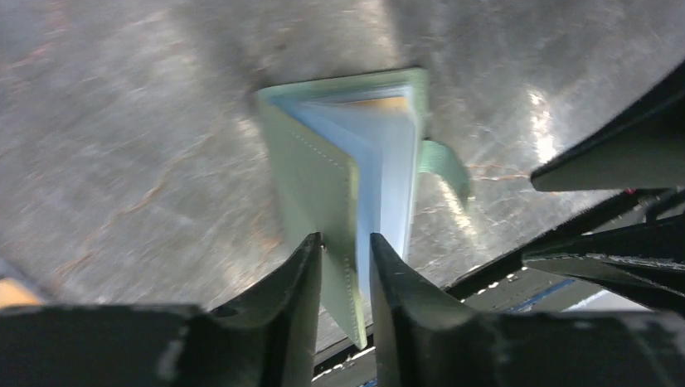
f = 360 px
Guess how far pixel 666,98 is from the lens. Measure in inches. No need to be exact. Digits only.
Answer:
5
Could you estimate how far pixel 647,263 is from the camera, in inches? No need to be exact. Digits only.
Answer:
5
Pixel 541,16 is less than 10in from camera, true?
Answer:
Yes.
